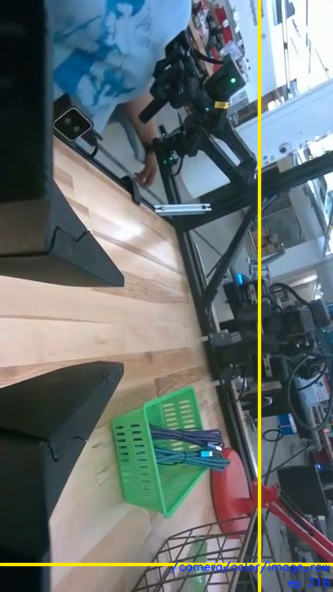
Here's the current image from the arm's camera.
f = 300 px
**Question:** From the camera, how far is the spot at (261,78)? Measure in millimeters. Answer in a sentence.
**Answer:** I'd say 3798 millimeters.

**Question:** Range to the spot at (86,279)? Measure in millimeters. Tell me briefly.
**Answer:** 83 millimeters from the camera.

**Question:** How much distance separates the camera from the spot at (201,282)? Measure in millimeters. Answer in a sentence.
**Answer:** I'd say 812 millimeters.

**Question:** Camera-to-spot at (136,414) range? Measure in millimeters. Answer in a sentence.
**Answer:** The spot at (136,414) sits about 321 millimeters away.

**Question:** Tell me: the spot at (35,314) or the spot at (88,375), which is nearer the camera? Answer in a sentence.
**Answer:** The spot at (88,375) sits closer.

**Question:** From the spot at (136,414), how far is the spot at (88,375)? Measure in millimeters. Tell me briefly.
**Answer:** Approximately 251 millimeters.

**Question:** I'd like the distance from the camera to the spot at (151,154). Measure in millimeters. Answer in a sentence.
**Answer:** The spot at (151,154) sits about 828 millimeters away.

